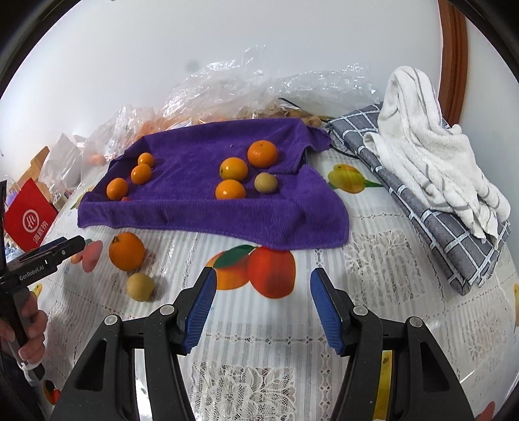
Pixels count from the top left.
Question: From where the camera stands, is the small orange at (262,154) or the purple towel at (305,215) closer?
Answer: the purple towel

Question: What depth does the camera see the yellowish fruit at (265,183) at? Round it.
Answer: 22 centimetres

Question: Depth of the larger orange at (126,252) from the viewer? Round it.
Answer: 16 centimetres

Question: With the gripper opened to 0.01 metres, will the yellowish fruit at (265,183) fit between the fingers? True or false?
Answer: false

